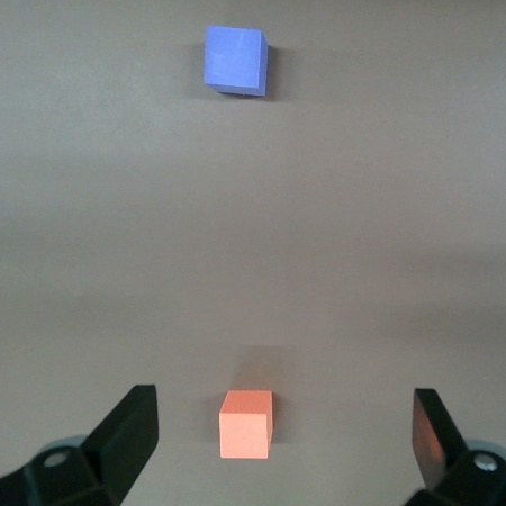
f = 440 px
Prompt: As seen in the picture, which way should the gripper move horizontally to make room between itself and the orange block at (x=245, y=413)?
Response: right

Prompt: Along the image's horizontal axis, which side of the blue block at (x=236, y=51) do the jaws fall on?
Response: right

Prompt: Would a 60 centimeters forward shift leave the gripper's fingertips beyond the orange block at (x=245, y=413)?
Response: yep

